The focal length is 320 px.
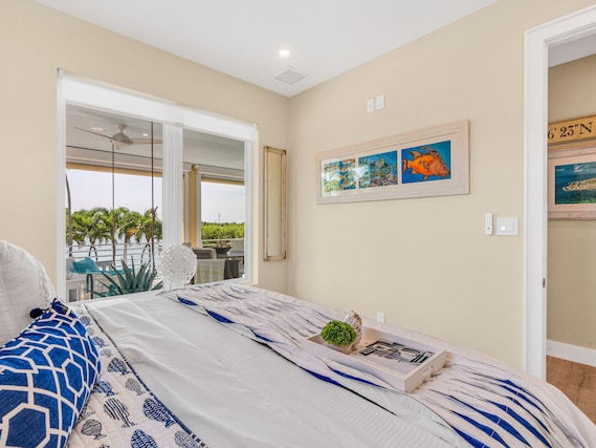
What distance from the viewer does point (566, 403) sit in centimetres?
85

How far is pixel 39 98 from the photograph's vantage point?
6.75 ft

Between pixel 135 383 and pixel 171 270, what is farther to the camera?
pixel 171 270

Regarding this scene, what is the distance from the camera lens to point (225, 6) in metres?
2.12

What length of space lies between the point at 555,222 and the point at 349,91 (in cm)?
218

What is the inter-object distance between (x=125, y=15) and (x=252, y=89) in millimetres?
1322

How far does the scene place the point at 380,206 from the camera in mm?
2763

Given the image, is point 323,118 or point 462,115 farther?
point 323,118

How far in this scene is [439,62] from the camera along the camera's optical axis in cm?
241

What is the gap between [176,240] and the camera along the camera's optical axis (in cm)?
279

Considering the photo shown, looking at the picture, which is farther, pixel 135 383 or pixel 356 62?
pixel 356 62

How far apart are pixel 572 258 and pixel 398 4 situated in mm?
2520

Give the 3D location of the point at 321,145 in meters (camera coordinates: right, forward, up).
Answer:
(0.23, 3.26, 0.81)

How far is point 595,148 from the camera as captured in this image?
265 centimetres

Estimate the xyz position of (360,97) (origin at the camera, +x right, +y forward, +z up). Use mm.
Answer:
(573, 2912, 1160)

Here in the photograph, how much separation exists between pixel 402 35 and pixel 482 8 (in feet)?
1.73

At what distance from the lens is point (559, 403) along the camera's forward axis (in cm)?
83

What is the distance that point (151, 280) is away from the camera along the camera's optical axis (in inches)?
104

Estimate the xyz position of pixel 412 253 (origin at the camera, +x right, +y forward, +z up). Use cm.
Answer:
(91, 256, -24)

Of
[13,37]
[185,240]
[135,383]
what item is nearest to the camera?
[135,383]

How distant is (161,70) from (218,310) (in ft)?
7.22

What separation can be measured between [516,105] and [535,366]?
1621mm

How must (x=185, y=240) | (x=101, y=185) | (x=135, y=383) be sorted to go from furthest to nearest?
(x=185, y=240) → (x=101, y=185) → (x=135, y=383)
